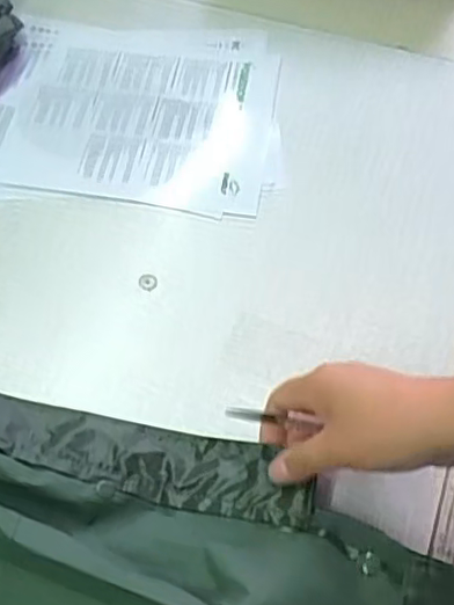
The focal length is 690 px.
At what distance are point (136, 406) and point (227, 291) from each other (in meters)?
0.12

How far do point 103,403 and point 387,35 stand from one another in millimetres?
619

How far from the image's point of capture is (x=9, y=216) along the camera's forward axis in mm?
567

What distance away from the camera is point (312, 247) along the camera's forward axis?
1.872ft

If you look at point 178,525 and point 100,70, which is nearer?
point 178,525

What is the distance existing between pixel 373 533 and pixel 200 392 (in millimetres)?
146

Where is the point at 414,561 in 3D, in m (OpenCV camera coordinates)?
(0.102, 0.143, 0.400)

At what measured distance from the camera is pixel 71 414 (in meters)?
0.47

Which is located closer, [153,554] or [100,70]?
[153,554]

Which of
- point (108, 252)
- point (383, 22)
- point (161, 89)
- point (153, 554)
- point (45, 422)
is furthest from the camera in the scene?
point (383, 22)

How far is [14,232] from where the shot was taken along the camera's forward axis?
557 mm

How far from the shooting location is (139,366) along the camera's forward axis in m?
0.50

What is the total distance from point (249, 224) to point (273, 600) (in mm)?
303

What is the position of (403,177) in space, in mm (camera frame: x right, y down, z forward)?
(153, -110, 623)

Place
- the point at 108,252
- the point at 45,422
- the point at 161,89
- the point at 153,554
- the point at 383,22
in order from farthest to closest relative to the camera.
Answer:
the point at 383,22, the point at 161,89, the point at 108,252, the point at 45,422, the point at 153,554

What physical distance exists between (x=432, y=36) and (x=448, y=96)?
0.25 meters

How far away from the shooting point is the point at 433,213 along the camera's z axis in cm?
60.6

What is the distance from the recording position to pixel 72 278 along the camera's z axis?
0.54m

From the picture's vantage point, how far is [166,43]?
26.80 inches

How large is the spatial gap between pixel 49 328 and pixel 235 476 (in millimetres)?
181

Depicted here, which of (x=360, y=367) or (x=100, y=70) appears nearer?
(x=360, y=367)

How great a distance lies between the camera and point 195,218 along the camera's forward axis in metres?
0.57

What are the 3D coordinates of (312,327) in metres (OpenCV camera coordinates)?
(0.062, 0.018, 0.525)
